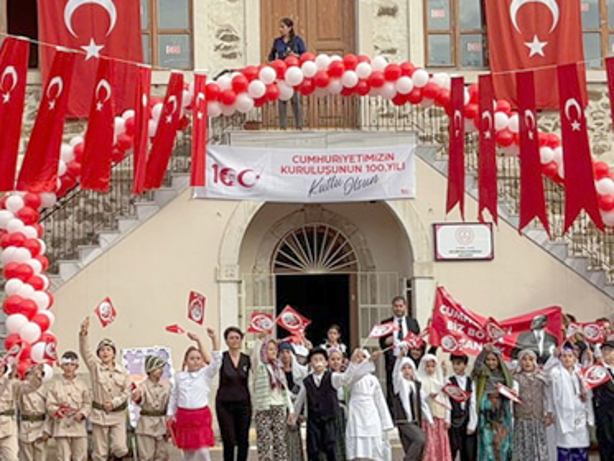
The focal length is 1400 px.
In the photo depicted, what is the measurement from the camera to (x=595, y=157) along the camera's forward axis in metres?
21.4

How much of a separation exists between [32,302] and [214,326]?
2.94 metres

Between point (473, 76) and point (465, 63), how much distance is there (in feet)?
1.06

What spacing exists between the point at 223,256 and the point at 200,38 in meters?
3.72

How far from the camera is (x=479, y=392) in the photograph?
14628mm

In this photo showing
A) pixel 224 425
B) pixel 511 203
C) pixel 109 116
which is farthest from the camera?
pixel 511 203

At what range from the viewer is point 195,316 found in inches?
640

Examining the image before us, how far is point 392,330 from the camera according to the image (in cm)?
1545

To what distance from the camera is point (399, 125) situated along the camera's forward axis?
2070 centimetres

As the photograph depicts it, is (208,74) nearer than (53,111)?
No

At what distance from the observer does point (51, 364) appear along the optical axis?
46.7 ft

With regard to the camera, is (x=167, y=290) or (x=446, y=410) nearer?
(x=446, y=410)

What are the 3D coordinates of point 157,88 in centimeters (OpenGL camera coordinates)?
(-223, 212, -2069)

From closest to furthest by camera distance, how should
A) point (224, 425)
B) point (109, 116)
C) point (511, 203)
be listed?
1. point (224, 425)
2. point (109, 116)
3. point (511, 203)

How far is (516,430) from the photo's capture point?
572 inches

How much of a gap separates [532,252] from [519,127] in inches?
107

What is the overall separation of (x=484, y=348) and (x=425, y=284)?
4.96m

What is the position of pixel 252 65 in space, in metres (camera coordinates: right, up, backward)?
(-0.82, 2.51, -21.13)

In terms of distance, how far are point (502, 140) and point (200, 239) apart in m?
4.32

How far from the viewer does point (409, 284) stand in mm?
20140

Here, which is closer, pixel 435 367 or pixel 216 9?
pixel 435 367

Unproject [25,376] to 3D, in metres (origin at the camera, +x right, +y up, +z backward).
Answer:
(-2.82, -1.46, -13.96)

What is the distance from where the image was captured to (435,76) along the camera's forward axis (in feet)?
63.0
